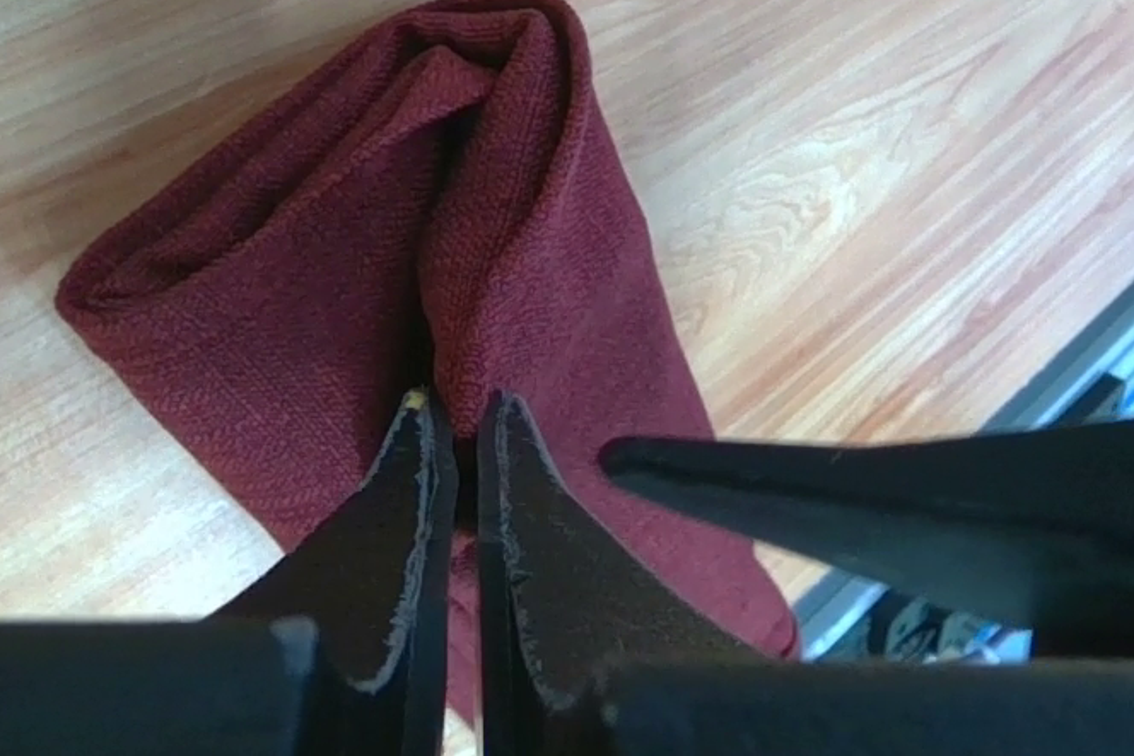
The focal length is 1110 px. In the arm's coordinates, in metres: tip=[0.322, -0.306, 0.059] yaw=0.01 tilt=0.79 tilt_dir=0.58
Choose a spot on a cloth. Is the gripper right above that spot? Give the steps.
Cloth: at (393, 244)
Spot straight below the gripper: (363, 347)
Gap right in the image ≈ 0.007 m
Gap up in the image ≈ 0.014 m
Image right, in the arm's axes = (cos(yaw), sin(yaw)) = (cos(0.01), sin(0.01)) = (1.000, 0.010)
Image up, in the arm's axes = (-sin(yaw), cos(yaw)) = (-0.010, 1.000)
Move = gap right · image right + gap up · image up = 0.007 · (1.000, 0.010) + 0.014 · (-0.010, 1.000) = (0.007, 0.014) m
Goal = tip + move = (0.322, -0.306) + (0.007, 0.014) = (0.329, -0.292) m
Length of the move = √(0.007² + 0.014²) = 0.016 m
Lined up (within 0.02 m)? 0.016 < 0.02, so yes
